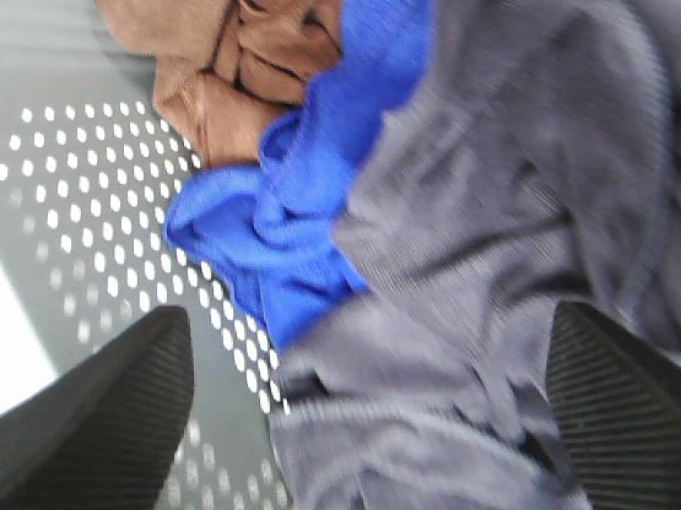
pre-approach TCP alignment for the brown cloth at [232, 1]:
left by 54 millimeters, up by 56 millimeters
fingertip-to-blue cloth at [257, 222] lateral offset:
left by 46 millimeters
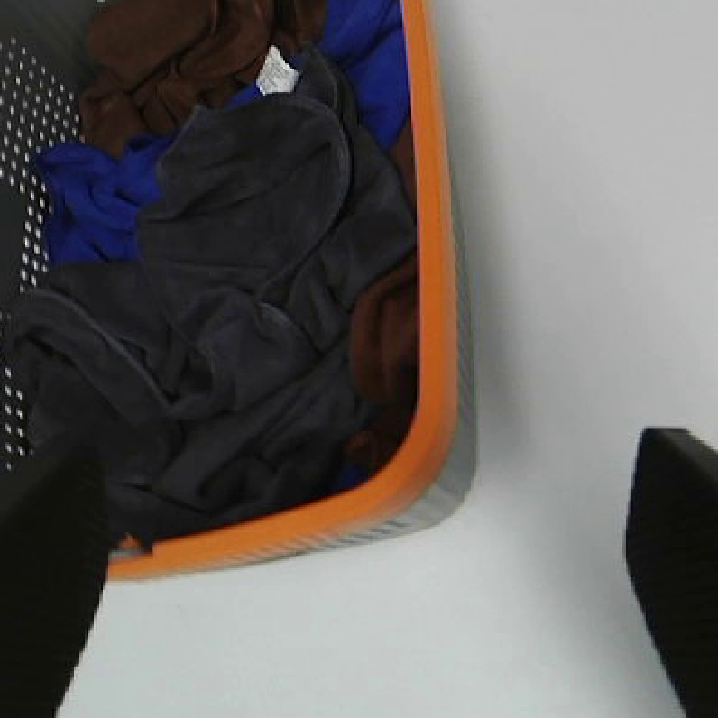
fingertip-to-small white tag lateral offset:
left by 44 millimeters
